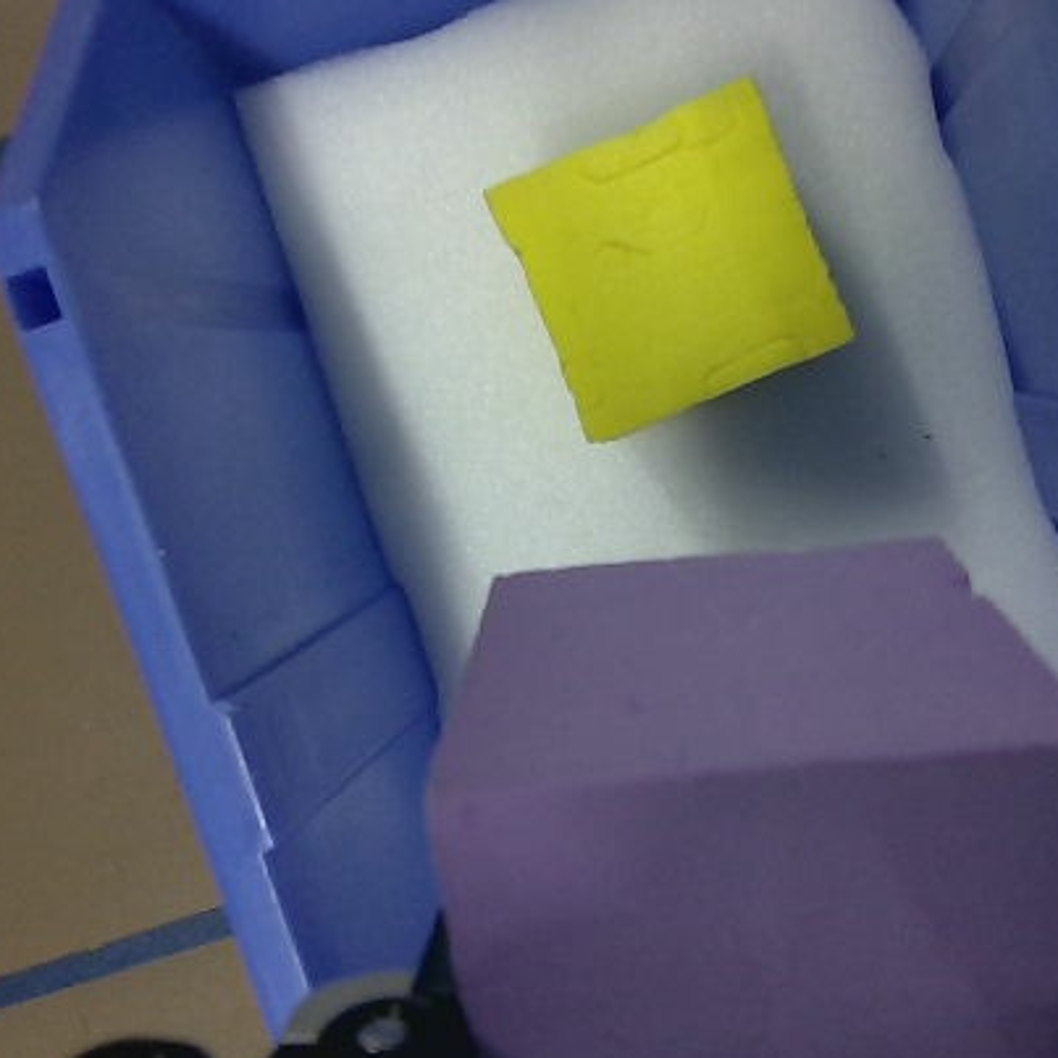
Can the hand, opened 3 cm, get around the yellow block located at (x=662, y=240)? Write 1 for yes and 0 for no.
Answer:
0
